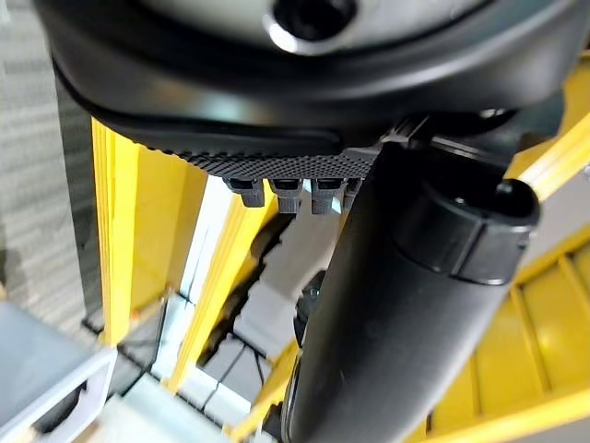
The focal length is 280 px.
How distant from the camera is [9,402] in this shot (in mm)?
555

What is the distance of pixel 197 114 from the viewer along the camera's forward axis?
0.165ft

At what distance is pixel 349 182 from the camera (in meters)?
0.130

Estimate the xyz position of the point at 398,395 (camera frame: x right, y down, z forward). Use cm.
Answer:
(2.2, 3.9, 6.7)

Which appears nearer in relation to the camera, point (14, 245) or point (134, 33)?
point (134, 33)

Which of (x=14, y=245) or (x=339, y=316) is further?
(x=14, y=245)

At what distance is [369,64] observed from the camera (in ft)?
0.137

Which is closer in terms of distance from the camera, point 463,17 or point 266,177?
point 463,17

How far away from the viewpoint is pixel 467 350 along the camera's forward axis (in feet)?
0.201

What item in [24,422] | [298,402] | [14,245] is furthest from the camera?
[14,245]

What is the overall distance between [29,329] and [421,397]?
3.186ft

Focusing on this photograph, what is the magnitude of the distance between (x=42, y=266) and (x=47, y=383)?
1.782 feet

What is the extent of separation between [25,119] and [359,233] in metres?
0.970

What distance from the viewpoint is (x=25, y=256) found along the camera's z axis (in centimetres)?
88.7

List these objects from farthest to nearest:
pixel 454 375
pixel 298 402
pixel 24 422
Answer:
pixel 24 422
pixel 298 402
pixel 454 375

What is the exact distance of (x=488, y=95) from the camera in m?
0.044

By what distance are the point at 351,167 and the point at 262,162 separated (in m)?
0.031

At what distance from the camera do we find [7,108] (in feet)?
2.039

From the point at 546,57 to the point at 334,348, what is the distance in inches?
2.73

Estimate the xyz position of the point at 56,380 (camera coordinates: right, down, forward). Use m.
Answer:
(-0.568, 0.336, 0.619)

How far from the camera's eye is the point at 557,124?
4.9 centimetres

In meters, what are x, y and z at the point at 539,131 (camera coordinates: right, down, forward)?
(0.040, -0.018, 0.049)
